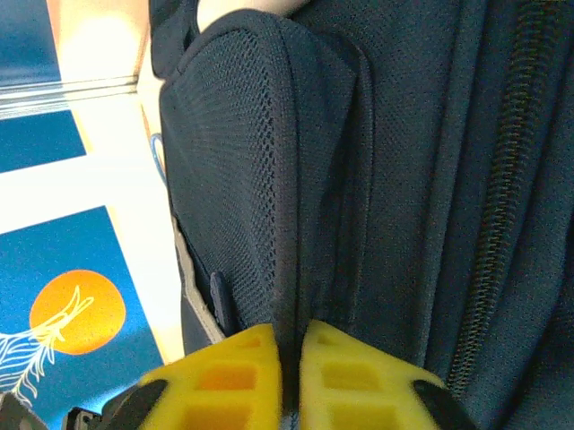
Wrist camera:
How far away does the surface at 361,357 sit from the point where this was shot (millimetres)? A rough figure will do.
The distance between the lens and the surface at 361,357 is 72 millimeters.
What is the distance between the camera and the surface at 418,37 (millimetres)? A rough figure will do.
The surface at 418,37 has a depth from the camera of 91 millimeters.
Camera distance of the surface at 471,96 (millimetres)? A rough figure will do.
The distance from the camera to the surface at 471,96 is 93 millimeters.
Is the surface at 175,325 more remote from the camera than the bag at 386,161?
yes
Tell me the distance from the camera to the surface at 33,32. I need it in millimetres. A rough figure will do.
Seen from the camera, the surface at 33,32 lies at a depth of 516 millimeters.
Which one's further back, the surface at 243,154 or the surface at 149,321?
As for the surface at 243,154 and the surface at 149,321, the farther away is the surface at 149,321.
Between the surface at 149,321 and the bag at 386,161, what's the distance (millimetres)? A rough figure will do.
Measured point to point, the surface at 149,321 and the bag at 386,161 are 750 millimeters apart.
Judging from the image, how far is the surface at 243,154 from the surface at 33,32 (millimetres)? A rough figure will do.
Going straight from the surface at 243,154 to the surface at 33,32 covers 610 millimeters.
